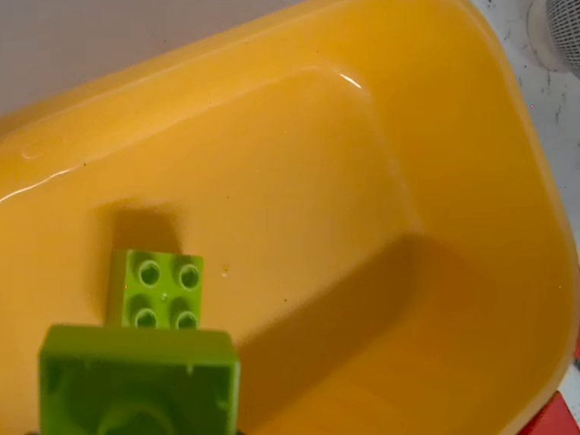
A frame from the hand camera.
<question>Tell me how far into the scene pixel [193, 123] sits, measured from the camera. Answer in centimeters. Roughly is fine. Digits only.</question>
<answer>22</answer>
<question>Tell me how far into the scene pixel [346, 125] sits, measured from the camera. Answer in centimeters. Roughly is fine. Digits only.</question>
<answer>27</answer>
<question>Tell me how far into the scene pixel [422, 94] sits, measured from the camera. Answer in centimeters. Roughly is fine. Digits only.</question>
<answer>26</answer>
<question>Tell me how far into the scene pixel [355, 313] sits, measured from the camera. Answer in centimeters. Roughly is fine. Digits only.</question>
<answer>27</answer>
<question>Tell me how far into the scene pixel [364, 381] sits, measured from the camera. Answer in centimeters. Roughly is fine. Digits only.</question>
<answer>25</answer>
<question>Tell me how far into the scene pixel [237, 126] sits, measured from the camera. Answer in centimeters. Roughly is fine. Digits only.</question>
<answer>23</answer>
